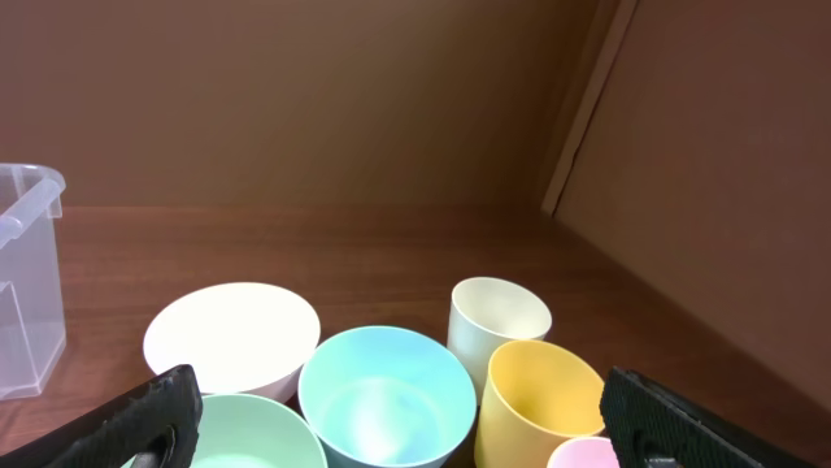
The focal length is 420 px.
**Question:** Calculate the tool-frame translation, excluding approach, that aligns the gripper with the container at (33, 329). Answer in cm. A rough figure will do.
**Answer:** Left 25 centimetres / down 10 centimetres.

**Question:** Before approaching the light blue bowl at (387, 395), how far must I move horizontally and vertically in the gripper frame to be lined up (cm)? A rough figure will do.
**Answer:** Left 2 centimetres / down 18 centimetres.

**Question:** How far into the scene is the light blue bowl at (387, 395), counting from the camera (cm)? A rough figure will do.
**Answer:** Approximately 33 centimetres.

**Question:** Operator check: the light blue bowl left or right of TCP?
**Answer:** Left.

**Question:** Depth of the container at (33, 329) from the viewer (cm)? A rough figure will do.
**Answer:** Approximately 28 centimetres.

